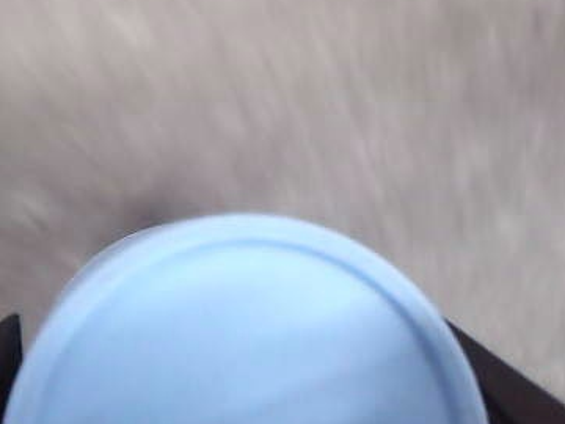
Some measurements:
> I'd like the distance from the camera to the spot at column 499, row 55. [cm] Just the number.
26.7
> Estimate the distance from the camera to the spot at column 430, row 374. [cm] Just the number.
9.2
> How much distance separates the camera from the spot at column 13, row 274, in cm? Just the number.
22.1
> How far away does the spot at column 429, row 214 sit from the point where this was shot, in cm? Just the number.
25.7
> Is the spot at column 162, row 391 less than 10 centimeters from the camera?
Yep
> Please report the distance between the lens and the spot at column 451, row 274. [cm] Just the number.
25.8
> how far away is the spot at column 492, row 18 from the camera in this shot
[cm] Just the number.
26.7
